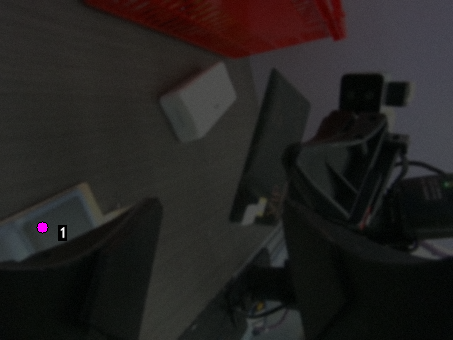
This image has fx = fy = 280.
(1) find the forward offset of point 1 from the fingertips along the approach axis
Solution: 3.4 cm
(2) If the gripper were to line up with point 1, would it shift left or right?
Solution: left
